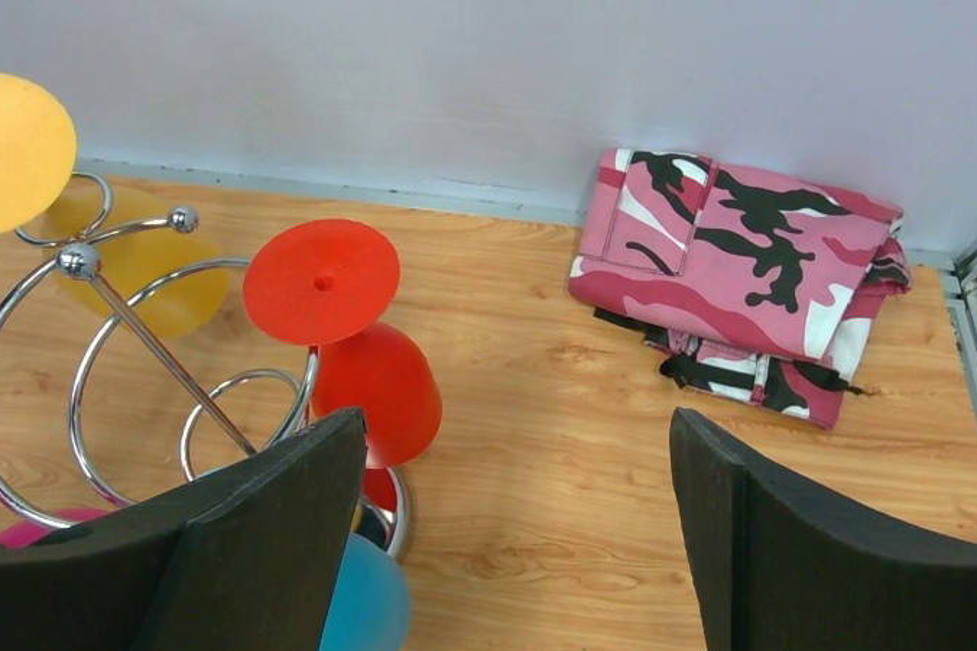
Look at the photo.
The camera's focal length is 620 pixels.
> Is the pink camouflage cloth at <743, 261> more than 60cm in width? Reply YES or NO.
NO
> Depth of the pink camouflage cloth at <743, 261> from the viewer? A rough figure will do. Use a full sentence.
The pink camouflage cloth at <743, 261> is at a depth of 53cm.
